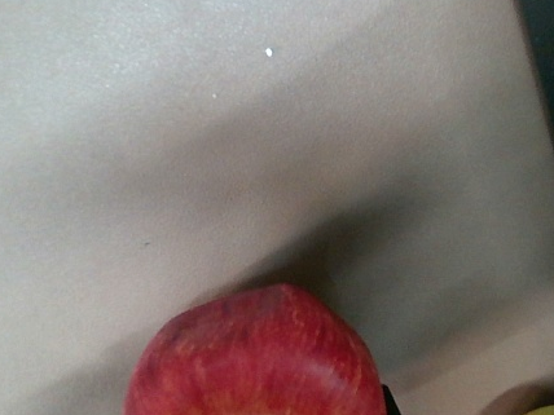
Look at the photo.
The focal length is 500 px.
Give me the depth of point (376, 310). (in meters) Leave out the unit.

0.167

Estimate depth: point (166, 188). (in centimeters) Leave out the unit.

15.1

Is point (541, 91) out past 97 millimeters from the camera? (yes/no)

Yes

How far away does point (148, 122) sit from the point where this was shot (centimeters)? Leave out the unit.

14.7

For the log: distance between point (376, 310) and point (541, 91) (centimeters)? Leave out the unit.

8.8

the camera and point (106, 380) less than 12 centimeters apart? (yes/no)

No

